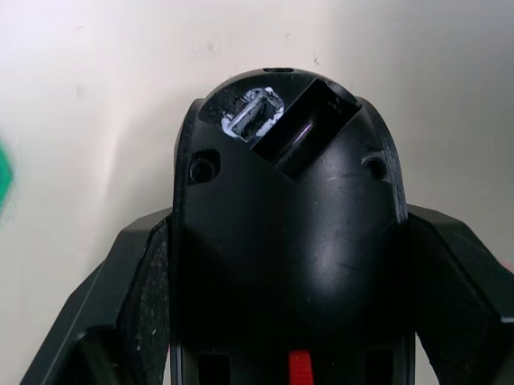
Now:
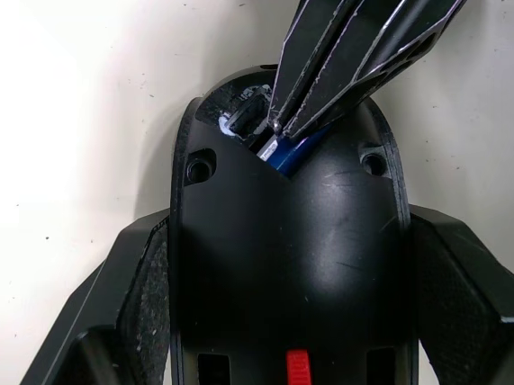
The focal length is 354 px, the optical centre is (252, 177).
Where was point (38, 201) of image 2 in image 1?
[124, 43]
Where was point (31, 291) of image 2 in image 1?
[116, 94]
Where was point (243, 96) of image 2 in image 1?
moved
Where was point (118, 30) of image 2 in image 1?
out of view
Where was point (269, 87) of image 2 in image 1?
on the gripper
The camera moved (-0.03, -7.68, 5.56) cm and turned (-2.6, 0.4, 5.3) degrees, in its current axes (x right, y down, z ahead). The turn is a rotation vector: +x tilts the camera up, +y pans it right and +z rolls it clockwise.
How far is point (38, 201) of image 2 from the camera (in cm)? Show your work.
Same point in image 1: (124, 43)
Lens distortion: small
Corrected for the turn = (124, 43) rotated by (2.6, -0.4, -5.3) degrees = (106, 37)
Shift in y = 37 - 201 = -164 px
Pixels from centre = 37 - 177 = -140 px
Depth = (focal length * move down - pixels from centre * move ahead) / shift = (354 * (-7.68) - (-140) * 5.56) / (-164) = (-2718.72 - (-778.4)) / (-164) = -1940.32 / (-164) = 11.8 cm
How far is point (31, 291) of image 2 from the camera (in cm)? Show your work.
Same point in image 1: (116, 94)
Lens distortion: small
Corrected for the turn = (116, 94) rotated by (2.6, -0.4, -5.3) degrees = (104, 90)
Shift in y = 90 - 291 = -201 px
Pixels from centre = 90 - 177 = -87 px
Depth = (focal length * move down - pixels from centre * move ahead) / shift = (354 * (-7.68) - (-87) * 5.56) / (-201) = (-2718.72 - (-483.72)) / (-201) = -2235 / (-201) = 11.1 cm
